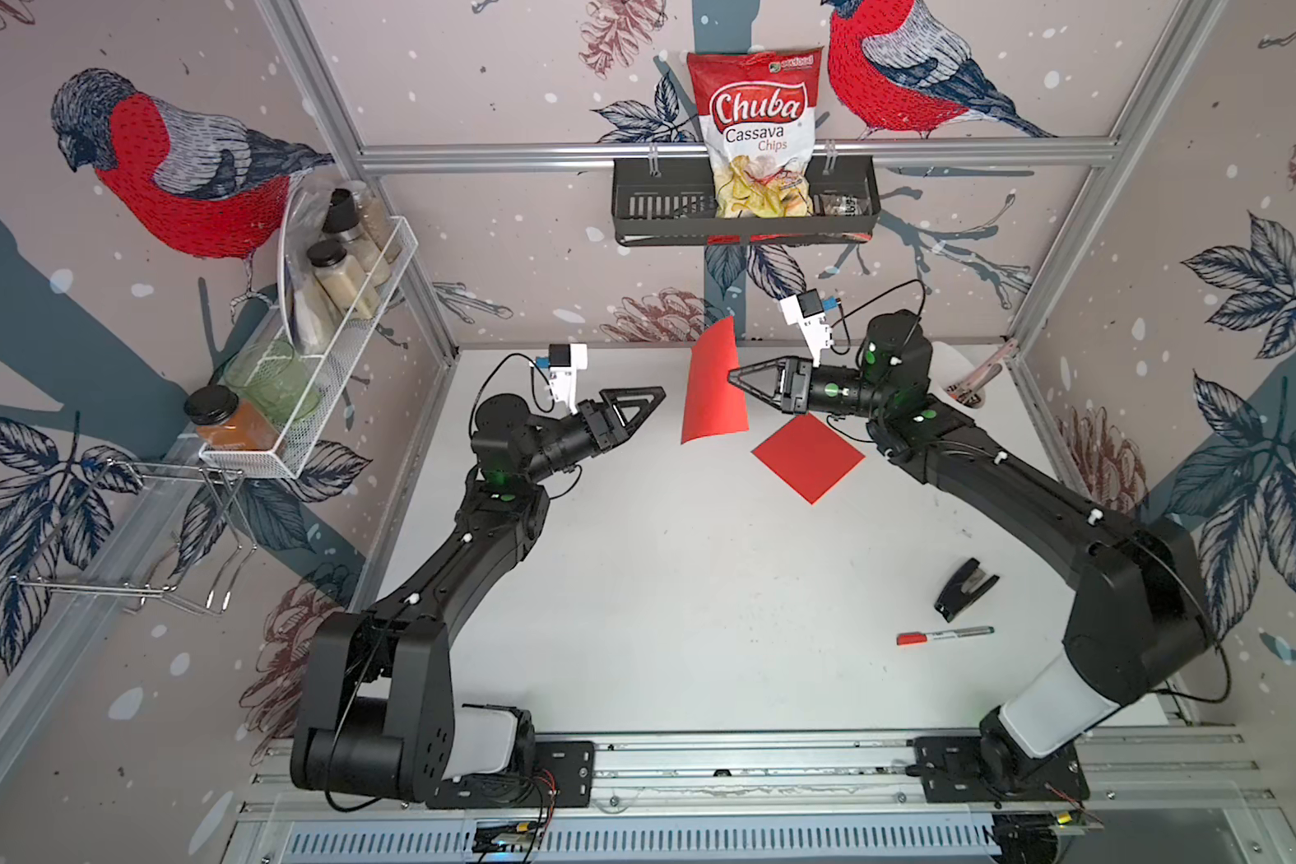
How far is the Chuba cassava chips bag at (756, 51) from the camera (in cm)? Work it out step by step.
Opposite edges: (689, 53), (822, 49)
Real size ≈ 17.9 cm
Size in pixels = √((822 - 689)² + (53 - 49)²) = 133 px
Focal length ≈ 600 px
Distance from the camera = focal length · real size / size in pixels = 600 · 17.9 / 133 = 80.8 cm
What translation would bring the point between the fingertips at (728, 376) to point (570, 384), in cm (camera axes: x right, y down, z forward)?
-19.2, 1.0, -1.0
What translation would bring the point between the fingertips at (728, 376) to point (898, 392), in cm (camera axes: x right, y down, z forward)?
17.7, 2.0, -10.0
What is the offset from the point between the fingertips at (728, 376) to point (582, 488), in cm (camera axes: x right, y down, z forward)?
-17.8, 13.7, -0.6
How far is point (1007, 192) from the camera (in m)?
1.055
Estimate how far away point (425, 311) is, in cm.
117.7
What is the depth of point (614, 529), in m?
0.957
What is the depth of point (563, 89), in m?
0.906
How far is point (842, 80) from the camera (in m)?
0.905
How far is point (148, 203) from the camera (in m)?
0.628
